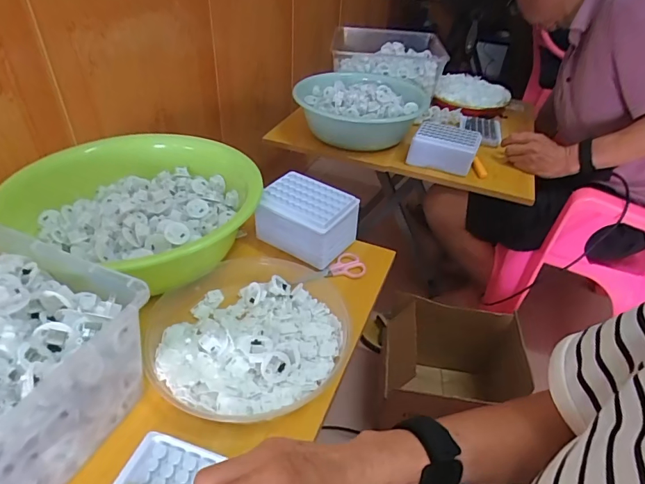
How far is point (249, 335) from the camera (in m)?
0.479
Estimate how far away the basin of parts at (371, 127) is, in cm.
98.1
